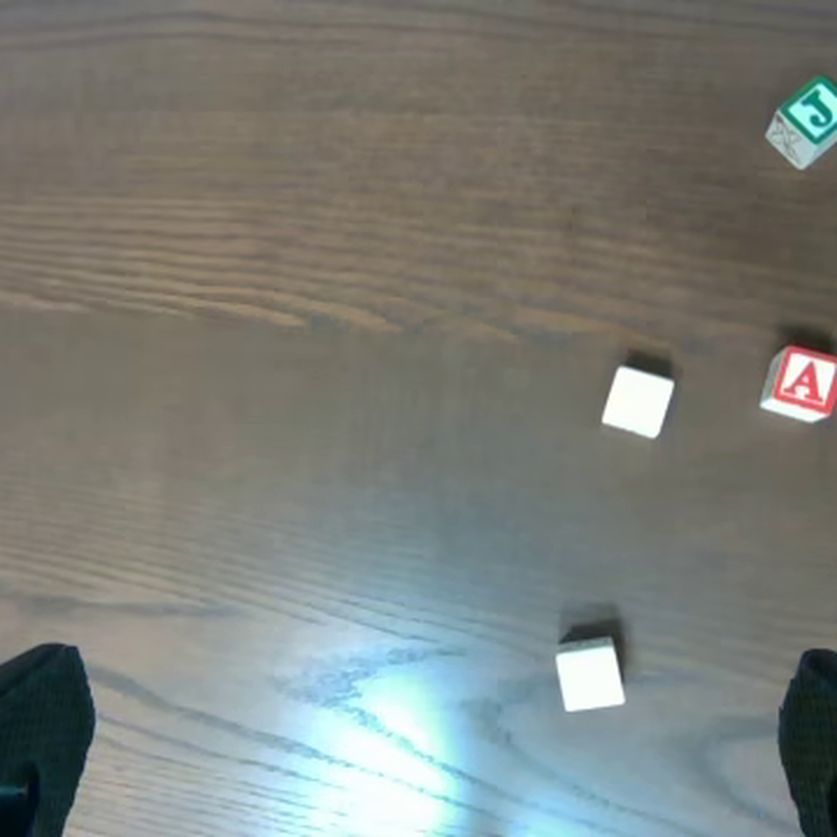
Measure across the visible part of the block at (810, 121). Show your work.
Actual size ~ 3.4 cm
Edge pixels: (788, 99), (833, 143)
Size in the image = sqrt((833 - 788)**2 + (143 - 99)**2) = 63 px
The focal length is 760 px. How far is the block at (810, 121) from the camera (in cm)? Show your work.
Distance = focal length * actual size / size in the image = 760 * 3.4 / 63 = 41.0 cm
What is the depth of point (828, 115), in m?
0.398
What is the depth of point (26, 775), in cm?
8.3
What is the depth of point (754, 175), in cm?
43.2
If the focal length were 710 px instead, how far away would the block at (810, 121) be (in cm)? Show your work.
Distance = focal length * actual size / size in the image = 710 * 3.4 / 63 = 38.3 cm
